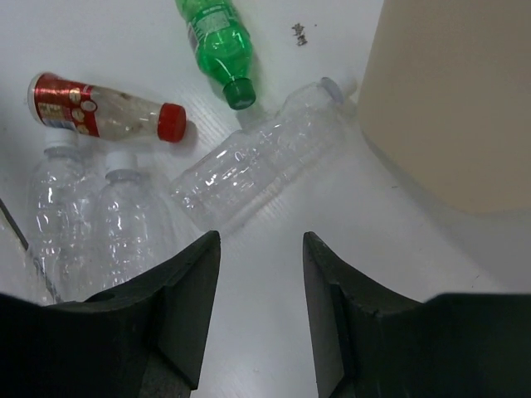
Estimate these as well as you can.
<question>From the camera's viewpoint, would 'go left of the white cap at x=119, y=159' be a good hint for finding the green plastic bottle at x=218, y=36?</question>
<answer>no</answer>
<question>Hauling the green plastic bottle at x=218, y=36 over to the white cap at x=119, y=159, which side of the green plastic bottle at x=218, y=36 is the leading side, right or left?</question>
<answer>left</answer>
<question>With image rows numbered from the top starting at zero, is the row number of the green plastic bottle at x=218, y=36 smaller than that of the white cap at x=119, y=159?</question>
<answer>yes</answer>
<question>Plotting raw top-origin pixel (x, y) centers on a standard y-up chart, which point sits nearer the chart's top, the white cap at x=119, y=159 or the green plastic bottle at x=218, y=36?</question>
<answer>the white cap</answer>
